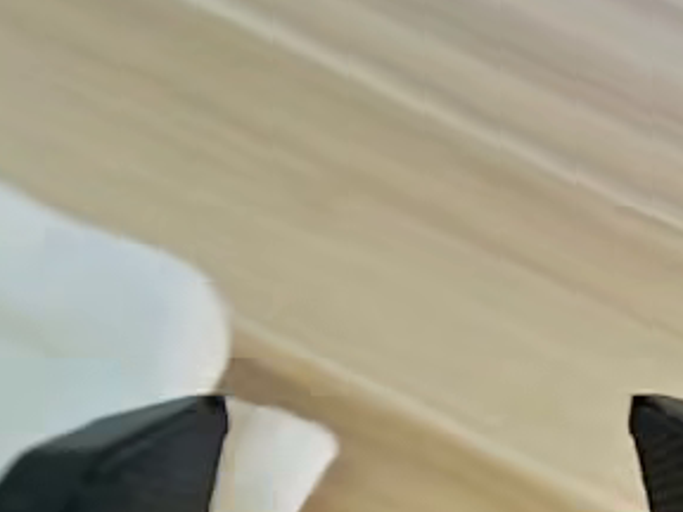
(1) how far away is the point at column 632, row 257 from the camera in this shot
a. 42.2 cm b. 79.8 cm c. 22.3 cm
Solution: c. 22.3 cm
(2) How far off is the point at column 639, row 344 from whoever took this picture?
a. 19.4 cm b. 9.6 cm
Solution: a. 19.4 cm
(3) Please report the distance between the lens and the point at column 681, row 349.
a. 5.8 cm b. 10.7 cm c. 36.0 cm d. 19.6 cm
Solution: d. 19.6 cm
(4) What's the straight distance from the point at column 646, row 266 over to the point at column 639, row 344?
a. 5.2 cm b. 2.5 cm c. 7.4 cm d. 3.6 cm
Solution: d. 3.6 cm
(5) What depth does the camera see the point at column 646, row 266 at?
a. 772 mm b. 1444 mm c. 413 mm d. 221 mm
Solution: d. 221 mm
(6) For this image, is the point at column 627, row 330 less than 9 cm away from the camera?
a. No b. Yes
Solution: a. No
